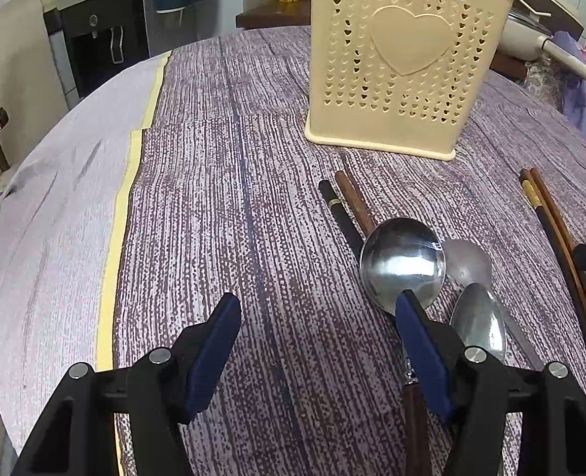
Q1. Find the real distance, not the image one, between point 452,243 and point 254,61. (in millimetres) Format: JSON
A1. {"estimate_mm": 343}

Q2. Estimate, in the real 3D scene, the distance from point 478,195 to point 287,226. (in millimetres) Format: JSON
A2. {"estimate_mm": 148}

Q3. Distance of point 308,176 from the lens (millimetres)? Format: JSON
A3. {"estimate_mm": 211}

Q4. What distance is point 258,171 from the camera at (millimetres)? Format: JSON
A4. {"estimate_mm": 215}

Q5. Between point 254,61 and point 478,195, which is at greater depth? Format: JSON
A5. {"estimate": "point 254,61"}

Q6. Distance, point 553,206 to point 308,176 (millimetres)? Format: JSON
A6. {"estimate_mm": 213}

